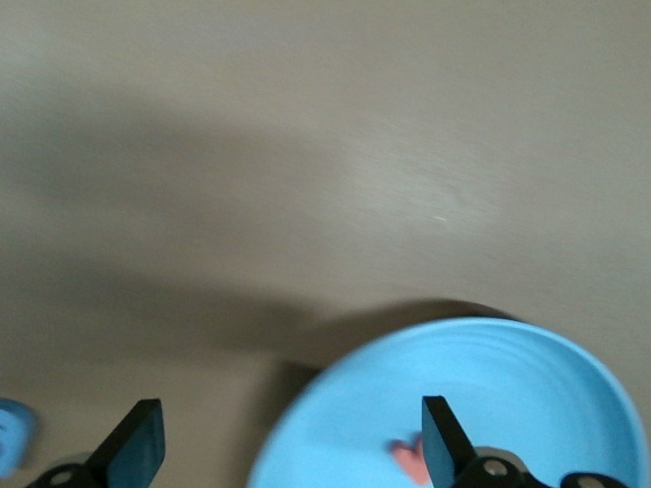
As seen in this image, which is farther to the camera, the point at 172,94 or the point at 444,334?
the point at 444,334

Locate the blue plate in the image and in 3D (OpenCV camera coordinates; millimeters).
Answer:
(501, 377), at (88, 67, 219)

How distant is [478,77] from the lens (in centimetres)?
20.2

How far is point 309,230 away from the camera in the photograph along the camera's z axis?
8.03 inches

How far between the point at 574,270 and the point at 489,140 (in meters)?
0.081

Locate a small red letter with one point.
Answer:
[408,460]

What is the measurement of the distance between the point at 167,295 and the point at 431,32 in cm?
16.9

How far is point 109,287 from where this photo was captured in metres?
0.198

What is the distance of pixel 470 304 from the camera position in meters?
0.219

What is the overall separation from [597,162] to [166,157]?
205 millimetres

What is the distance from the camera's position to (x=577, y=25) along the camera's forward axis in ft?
0.667

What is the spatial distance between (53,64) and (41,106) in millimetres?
18

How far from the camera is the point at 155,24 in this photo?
0.183m

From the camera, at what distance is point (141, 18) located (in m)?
0.182

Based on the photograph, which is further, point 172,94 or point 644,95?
point 644,95

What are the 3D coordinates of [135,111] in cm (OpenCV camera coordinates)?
(-8.2, -5.7, 18.8)

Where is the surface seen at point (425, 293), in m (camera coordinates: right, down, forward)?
(0.049, 0.024, 0.215)

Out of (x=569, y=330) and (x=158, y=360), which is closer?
(x=158, y=360)

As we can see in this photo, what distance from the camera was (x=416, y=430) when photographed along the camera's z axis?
0.219 m
